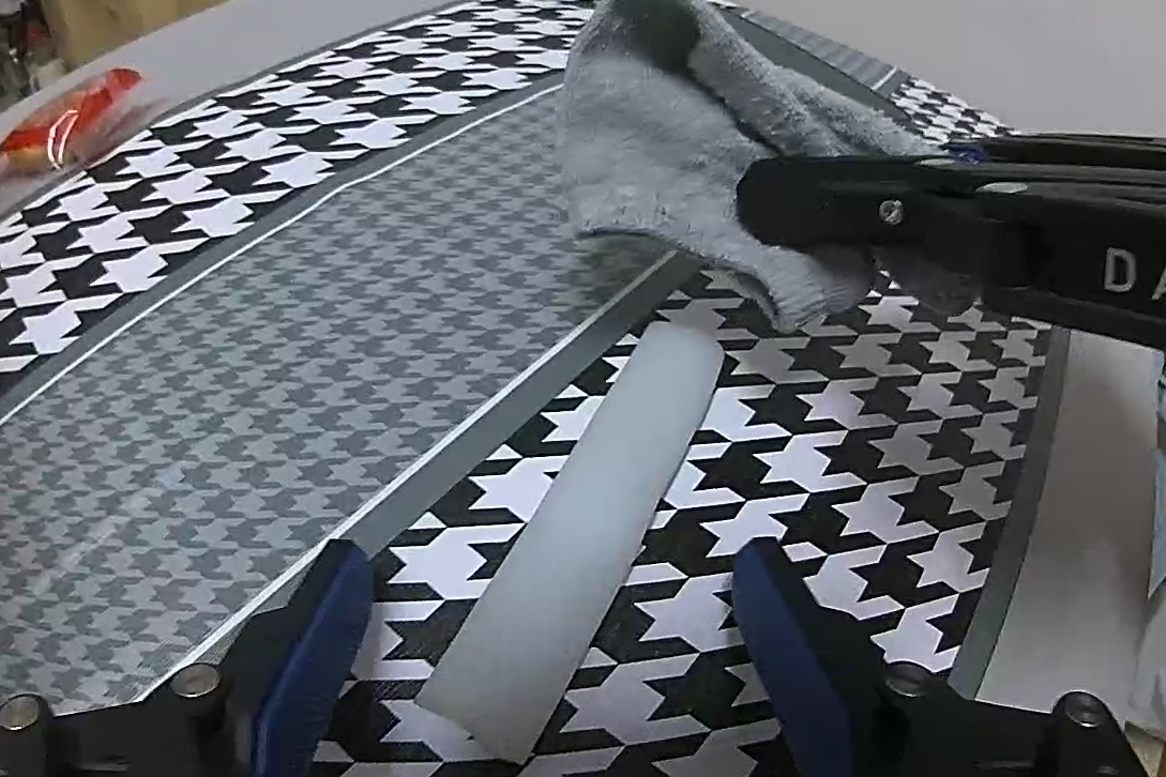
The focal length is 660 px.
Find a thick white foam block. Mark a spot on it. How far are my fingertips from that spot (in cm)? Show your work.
Where the fingertips would meet: at (549, 546), depth ≈ 13.1 cm
Thick white foam block: at (500, 680), depth ≈ 10.8 cm
Ahead = object depth - fingertip depth = 10.8 - 13.1 = -2.3 cm
Right of the fingertips ≈ -0.9 cm
Down from the fingertips ≈ 1.9 cm
Distance = sqrt(ahead^2 + right^2 + down^2) = sqrt((-2.3)^2 + (-0.9)^2 + 1.9^2) = 3.1 cm
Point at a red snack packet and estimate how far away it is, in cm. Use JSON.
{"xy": [84, 120], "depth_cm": 22.7}
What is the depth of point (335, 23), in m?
0.339
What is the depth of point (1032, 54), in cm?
70.3
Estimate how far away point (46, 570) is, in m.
0.120
